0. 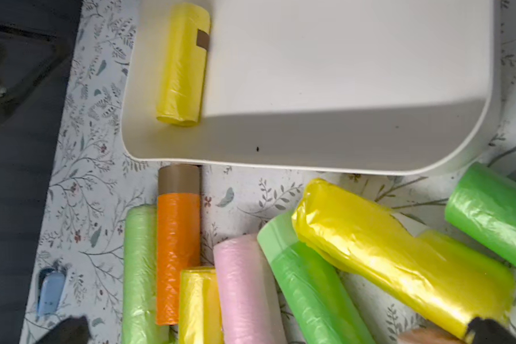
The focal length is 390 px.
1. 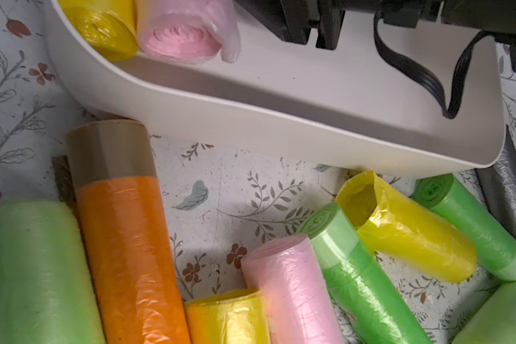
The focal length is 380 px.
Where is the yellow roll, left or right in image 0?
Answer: right
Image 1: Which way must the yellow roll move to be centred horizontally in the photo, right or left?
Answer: left
